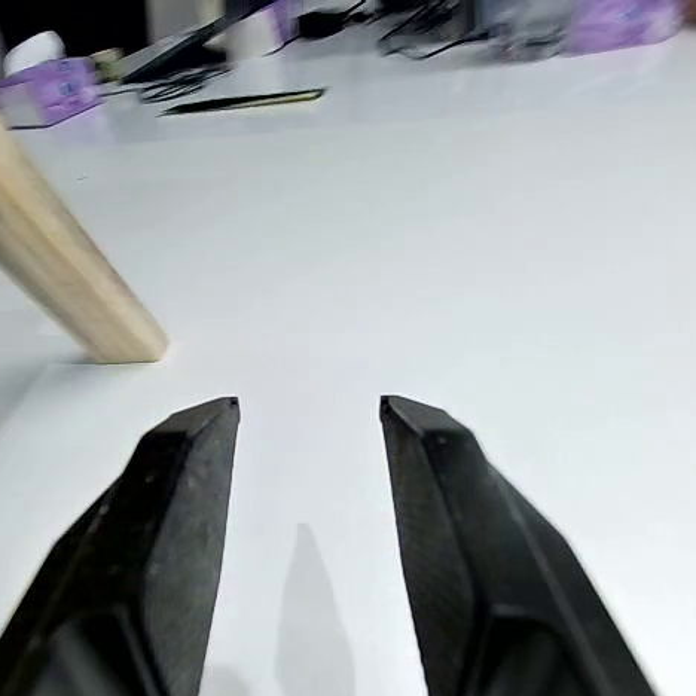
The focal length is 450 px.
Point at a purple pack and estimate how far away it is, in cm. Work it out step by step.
Location: (606, 26)
Opposite edges: (570, 26), (678, 26)
Size in the image = 678 − 570 = 108 px
True size ≈ 12.3 cm
Depth = focal length × true size / size in the image = 450 × 12.3 / 108 = 51.2 cm
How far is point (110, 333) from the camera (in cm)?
22.2
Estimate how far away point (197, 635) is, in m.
0.071
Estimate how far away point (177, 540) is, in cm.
6.4
